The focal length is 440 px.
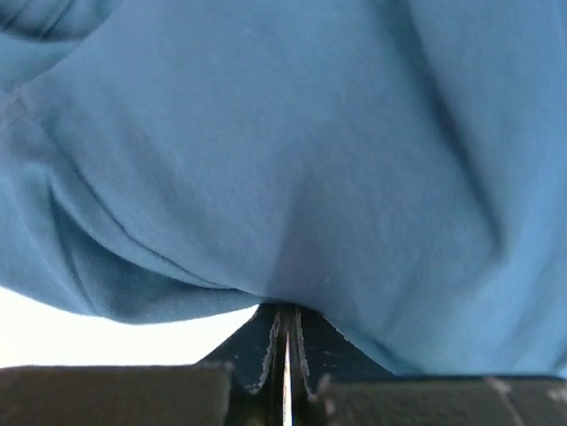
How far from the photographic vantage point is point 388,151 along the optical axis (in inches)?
4.68

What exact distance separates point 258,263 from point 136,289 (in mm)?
43

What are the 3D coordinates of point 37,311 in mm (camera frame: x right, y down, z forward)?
(-101, 40, 178)

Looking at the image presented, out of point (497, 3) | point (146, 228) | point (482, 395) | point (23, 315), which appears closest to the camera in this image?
point (482, 395)

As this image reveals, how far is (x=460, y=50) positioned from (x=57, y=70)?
0.11m

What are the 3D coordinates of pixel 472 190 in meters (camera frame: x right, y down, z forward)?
(0.052, -0.006, 0.120)

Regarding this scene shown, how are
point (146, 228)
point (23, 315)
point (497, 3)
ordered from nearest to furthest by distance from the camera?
1. point (497, 3)
2. point (146, 228)
3. point (23, 315)

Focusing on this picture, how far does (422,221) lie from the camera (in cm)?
12.3

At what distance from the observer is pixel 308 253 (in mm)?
125

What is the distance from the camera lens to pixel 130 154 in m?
0.12

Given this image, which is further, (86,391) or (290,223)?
(290,223)

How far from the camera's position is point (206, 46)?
0.11 metres

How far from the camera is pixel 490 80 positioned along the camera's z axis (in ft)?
0.36

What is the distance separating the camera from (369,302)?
12.8 cm

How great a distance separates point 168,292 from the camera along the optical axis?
14.0cm

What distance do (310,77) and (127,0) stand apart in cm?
5.2

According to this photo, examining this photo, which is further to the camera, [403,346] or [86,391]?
[403,346]

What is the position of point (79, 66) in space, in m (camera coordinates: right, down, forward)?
(-0.057, -0.041, 0.125)

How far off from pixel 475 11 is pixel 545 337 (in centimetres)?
9.6

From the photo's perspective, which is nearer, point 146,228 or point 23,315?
point 146,228

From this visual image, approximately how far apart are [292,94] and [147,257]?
0.210ft

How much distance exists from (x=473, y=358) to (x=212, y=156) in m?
0.10

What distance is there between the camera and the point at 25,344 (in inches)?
7.31
